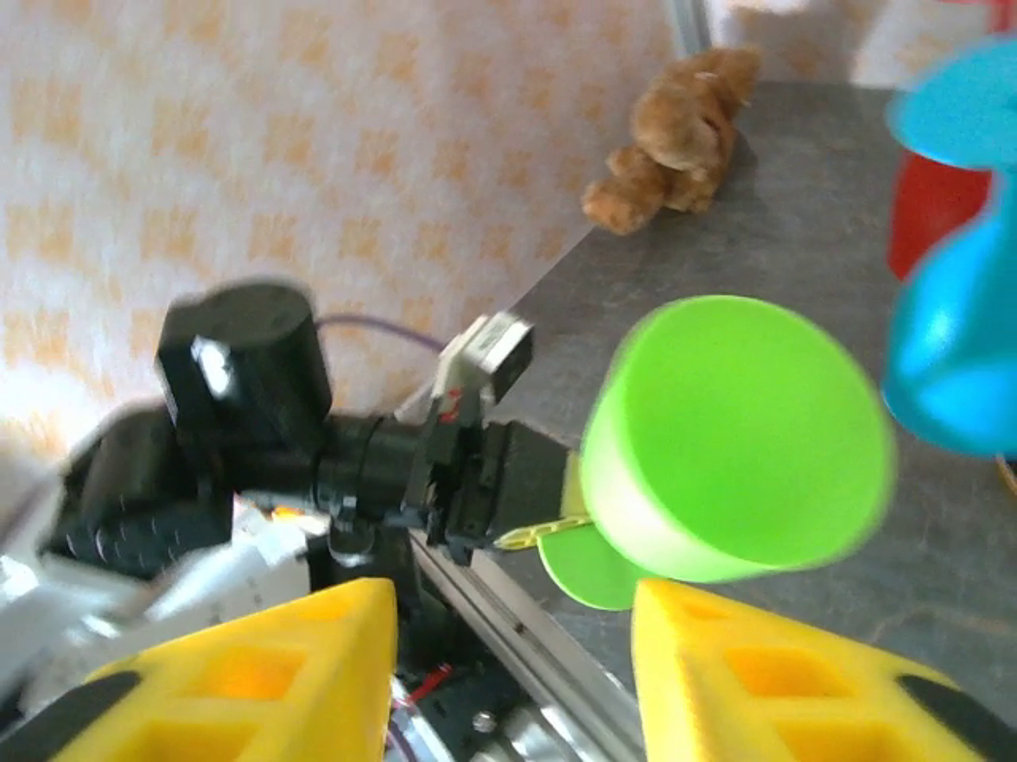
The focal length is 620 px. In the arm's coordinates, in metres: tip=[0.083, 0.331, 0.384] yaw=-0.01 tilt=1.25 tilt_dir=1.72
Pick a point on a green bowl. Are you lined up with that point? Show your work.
Green bowl: at (731, 437)
Going straight down, the gripper lands: below the picture
Error right in the picture ≈ 0.035 m
Error up in the picture ≈ 0.067 m
Picture right, in the arm's axes = (cos(yaw), sin(yaw)) = (cos(-0.01), sin(-0.01)) = (1.000, -0.010)
Picture up, in the arm's axes = (-sin(yaw), cos(yaw)) = (0.010, 1.000)
Move = error right × picture right + error up × picture up = 0.035 × (1.000, -0.010) + 0.067 × (0.010, 1.000) = (0.036, 0.067) m
New position = tip + move = (0.083, 0.331) + (0.036, 0.067) = (0.119, 0.398) m
Distance to move = √(0.036² + 0.067²) = 0.076 m
Lined up (within 0.02 m)? 0.076 ≥ 0.02, so no
